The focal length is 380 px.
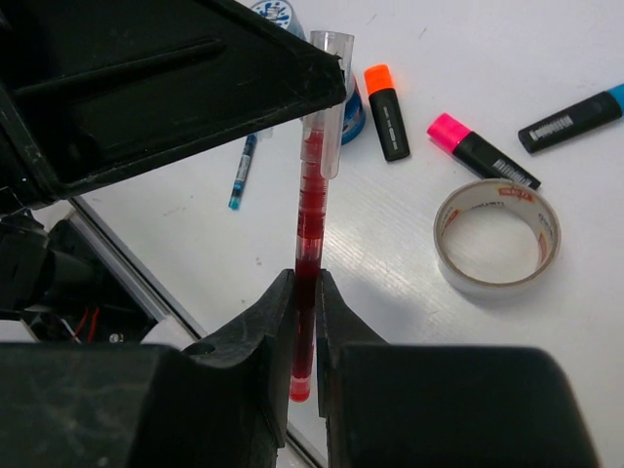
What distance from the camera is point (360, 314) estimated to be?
0.33 meters

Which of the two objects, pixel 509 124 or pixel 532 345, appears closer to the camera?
pixel 532 345

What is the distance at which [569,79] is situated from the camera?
34.0cm

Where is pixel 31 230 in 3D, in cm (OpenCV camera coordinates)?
(-24.7, -0.1, 32.4)

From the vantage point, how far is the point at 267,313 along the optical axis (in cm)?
9.9

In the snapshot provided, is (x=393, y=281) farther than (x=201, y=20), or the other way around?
(x=393, y=281)

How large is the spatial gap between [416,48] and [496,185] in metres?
0.20

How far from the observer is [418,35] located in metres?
0.41

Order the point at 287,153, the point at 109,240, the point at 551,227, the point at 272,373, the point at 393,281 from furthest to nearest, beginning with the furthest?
the point at 109,240 → the point at 287,153 → the point at 393,281 → the point at 551,227 → the point at 272,373

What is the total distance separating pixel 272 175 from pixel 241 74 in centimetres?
29.8

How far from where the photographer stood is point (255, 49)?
10.3 centimetres

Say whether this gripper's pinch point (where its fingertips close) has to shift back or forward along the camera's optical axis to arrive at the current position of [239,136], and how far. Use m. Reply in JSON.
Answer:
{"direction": "back", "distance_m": 0.043}

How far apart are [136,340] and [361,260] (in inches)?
9.30

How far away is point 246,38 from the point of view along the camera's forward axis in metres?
0.10

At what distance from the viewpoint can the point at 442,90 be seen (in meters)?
0.38

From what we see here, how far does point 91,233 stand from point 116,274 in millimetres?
70

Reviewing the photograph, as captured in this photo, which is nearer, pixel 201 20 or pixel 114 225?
pixel 201 20

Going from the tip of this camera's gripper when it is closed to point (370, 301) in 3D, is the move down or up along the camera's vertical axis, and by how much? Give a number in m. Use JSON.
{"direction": "down", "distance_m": 0.041}

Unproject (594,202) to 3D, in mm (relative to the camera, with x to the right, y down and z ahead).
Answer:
(218, -23, 301)

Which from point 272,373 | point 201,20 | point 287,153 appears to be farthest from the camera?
point 287,153

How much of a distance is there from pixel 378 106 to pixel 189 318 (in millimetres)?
277

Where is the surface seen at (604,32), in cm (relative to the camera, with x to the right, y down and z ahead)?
(25.9, -18.1, 34.5)

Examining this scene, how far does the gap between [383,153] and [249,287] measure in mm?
180

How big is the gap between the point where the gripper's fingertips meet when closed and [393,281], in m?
0.19

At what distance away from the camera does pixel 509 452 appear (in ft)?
0.09

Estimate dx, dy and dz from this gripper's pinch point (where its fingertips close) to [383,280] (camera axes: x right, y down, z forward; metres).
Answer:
(0.060, 0.023, 0.180)

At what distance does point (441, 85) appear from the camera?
0.38 meters
